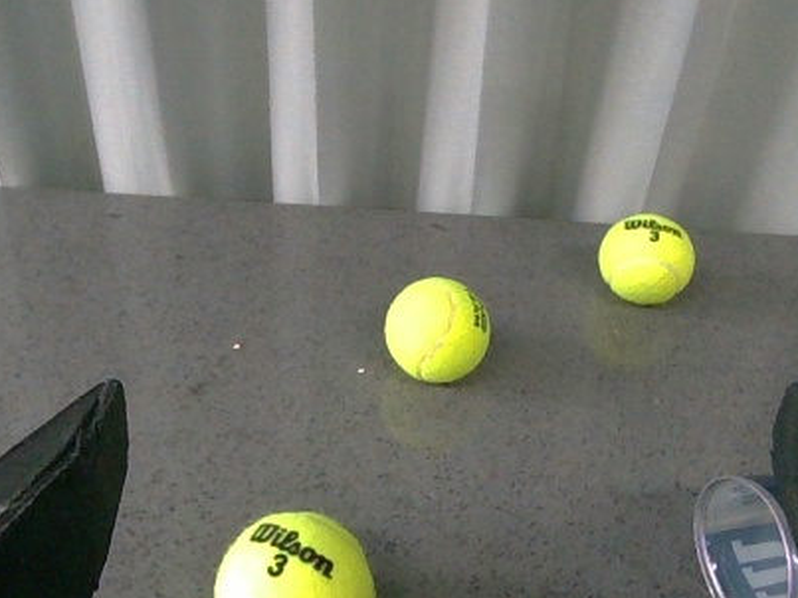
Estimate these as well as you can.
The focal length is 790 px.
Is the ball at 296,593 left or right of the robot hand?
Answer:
left
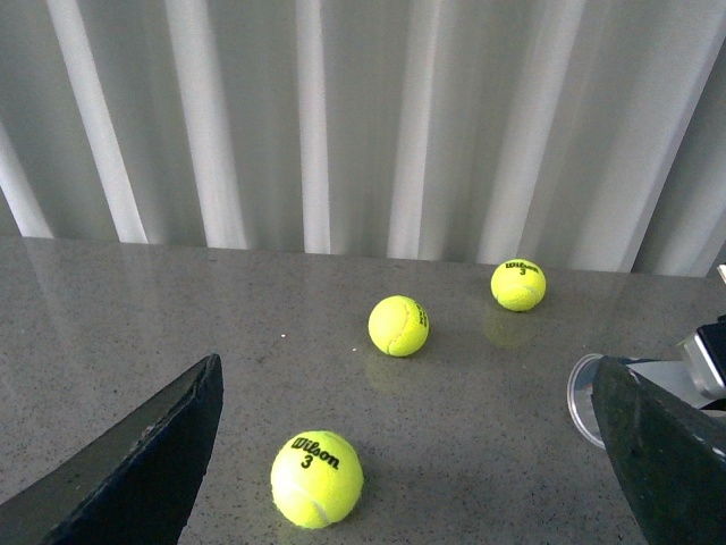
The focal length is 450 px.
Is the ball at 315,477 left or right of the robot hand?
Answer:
left
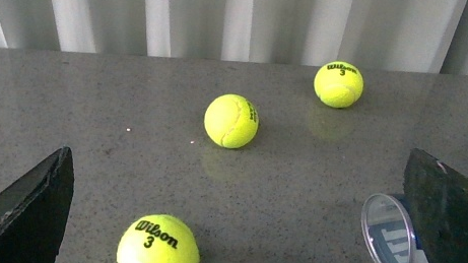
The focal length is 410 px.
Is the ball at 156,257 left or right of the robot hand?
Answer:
left
